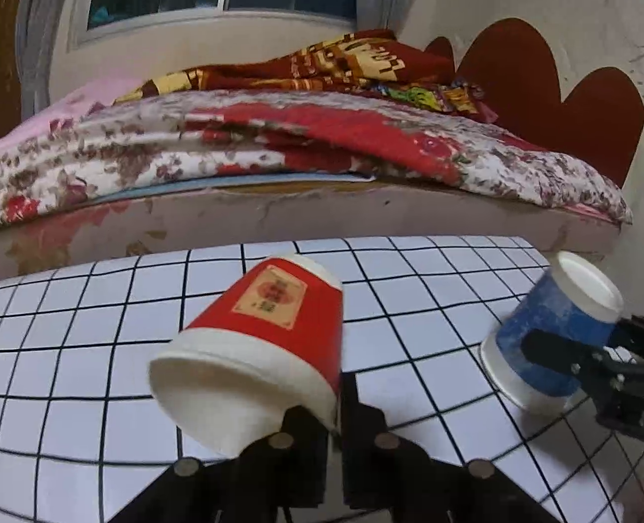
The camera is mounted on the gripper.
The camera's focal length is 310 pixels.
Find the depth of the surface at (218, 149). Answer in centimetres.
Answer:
27.6 cm
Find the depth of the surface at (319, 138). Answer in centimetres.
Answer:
29.2 cm
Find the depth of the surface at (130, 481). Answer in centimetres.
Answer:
9.4 cm
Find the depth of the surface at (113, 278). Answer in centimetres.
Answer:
20.4 cm
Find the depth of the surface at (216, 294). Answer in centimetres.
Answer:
20.4 cm
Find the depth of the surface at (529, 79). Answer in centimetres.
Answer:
84.9 cm
